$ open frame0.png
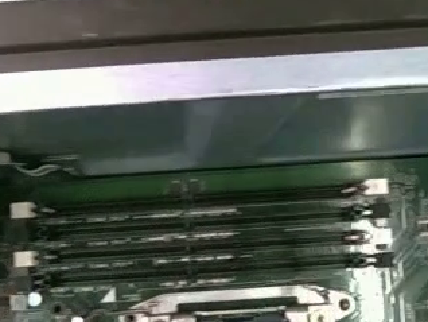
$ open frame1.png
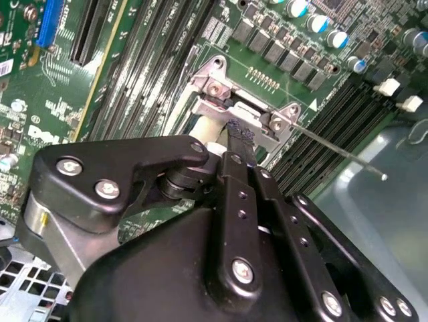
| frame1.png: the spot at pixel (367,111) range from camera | 166 mm |
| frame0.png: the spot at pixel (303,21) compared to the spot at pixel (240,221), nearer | The spot at pixel (303,21) |
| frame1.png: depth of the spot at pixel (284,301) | 68 mm |
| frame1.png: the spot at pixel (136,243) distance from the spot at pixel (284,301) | 41 mm |
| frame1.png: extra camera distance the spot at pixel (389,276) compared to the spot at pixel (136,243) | 74 mm |
